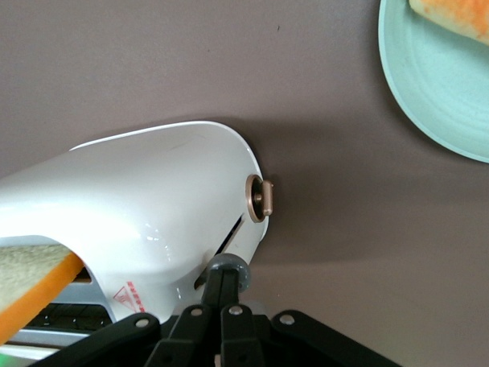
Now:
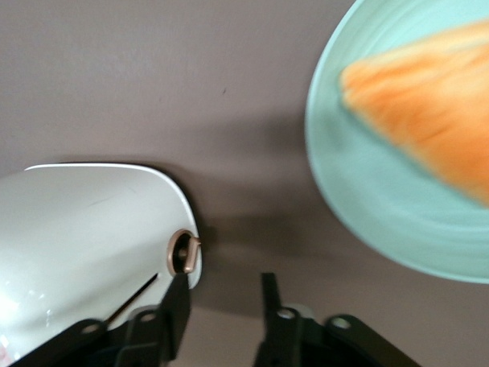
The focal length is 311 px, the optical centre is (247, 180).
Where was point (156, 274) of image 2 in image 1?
[241, 216]
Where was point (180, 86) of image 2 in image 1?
[231, 30]
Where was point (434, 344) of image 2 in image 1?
out of view
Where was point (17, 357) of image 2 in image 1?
[148, 287]
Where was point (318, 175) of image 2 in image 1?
[393, 88]
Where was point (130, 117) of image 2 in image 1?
[178, 73]
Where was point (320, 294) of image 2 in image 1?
[394, 222]
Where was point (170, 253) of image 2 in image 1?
[249, 196]
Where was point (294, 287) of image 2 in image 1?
[366, 221]
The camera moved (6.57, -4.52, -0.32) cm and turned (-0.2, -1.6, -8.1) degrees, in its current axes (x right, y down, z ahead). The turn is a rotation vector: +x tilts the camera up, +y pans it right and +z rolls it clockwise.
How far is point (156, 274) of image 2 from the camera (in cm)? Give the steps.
In image 1: (241, 216)
Lens distortion: small
Without the rotation = (241, 216) rotated by (0.2, 1.6, 8.1) degrees = (245, 214)
Shift in x = 245 - 156 = 89 px
Pixels from centre = 245 - 247 = -2 px
Depth = (focal length * move right - pixels from centre * move ahead) / shift = (311 * 6.57 - (-2) * (-0.32)) / 89 = (2043.27 - 0.64) / 89 = 2042.63 / 89 = 23.0 cm
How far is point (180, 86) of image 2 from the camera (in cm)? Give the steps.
In image 1: (231, 30)
Lens distortion: small
Without the rotation = (231, 30) rotated by (0.2, 1.6, 8.1) degrees = (261, 29)
Shift in x = 261 - 180 = 81 px
Pixels from centre = 261 - 247 = 14 px
Depth = (focal length * move right - pixels from centre * move ahead) / shift = (311 * 6.57 - 14 * (-0.32)) / 81 = (2043.27 - (-4.48)) / 81 = 2047.75 / 81 = 25.3 cm
